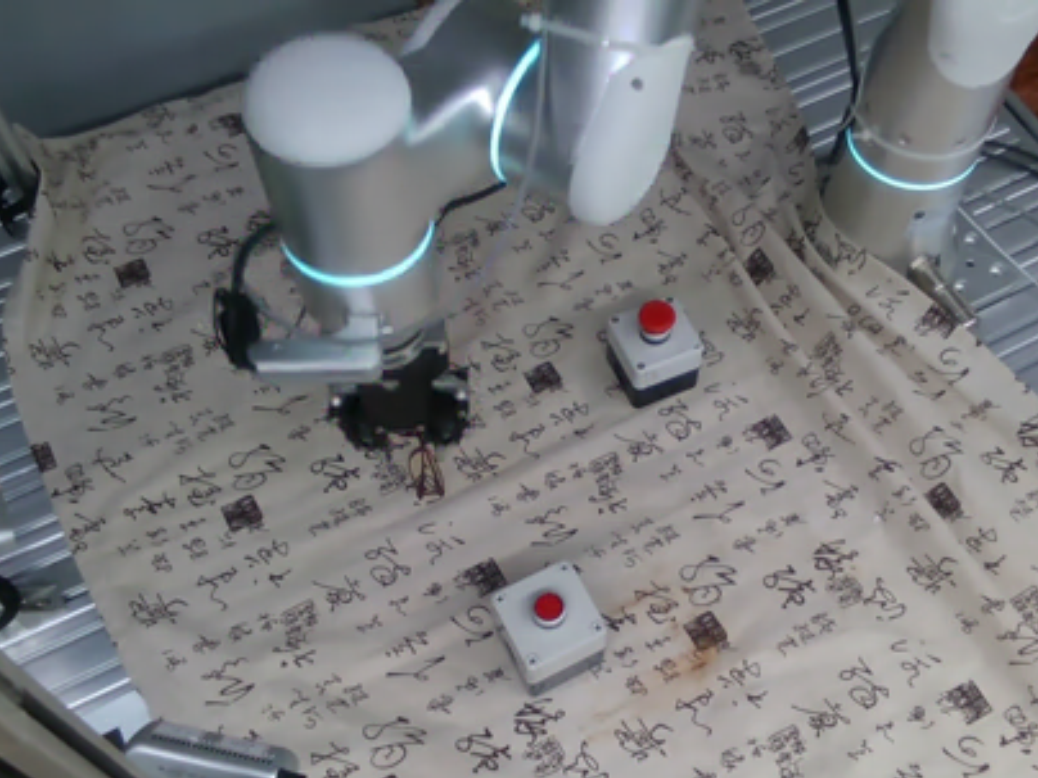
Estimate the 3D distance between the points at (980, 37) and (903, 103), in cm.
9.9
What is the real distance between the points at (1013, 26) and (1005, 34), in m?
0.008
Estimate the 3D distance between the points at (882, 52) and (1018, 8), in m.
0.130
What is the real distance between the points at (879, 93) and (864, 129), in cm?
4.8
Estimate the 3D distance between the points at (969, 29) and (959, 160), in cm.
16.6
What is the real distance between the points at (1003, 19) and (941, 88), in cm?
8.1
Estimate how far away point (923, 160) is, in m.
1.047
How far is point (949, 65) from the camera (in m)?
0.948
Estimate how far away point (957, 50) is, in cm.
93.0
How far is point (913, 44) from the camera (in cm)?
95.8
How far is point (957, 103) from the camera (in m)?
0.987
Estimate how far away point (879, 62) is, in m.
1.008
